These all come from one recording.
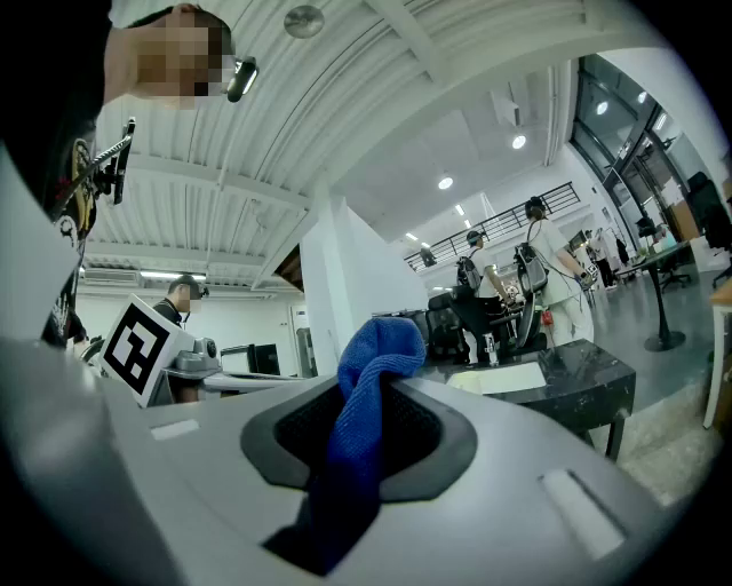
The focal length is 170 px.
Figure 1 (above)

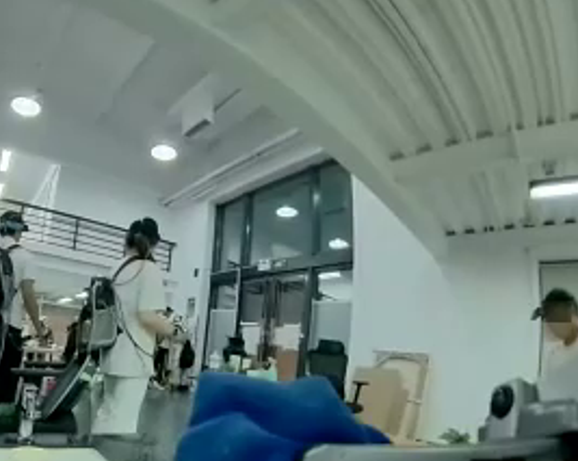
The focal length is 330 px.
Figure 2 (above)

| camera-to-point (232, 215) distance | 7.77 m |
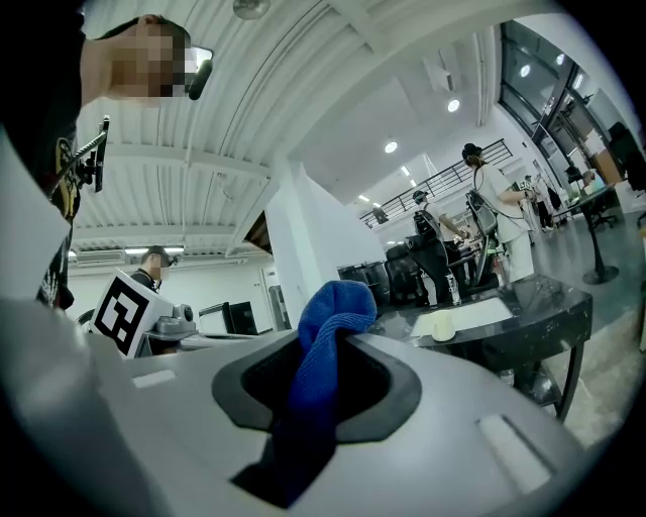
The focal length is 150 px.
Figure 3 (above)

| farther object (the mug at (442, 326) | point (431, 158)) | point (431, 158) |
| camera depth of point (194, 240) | 2.79 m |
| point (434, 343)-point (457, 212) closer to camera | point (434, 343) |
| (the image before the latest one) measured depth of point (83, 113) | 5.52 m |
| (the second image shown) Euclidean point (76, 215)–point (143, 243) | 5.57 m |
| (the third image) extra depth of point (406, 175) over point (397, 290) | 4.22 m |
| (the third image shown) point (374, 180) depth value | 6.33 m |
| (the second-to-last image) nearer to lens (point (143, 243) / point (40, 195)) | point (143, 243) |
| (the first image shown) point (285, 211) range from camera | 2.05 m |
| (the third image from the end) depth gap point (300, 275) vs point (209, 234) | 1.60 m |
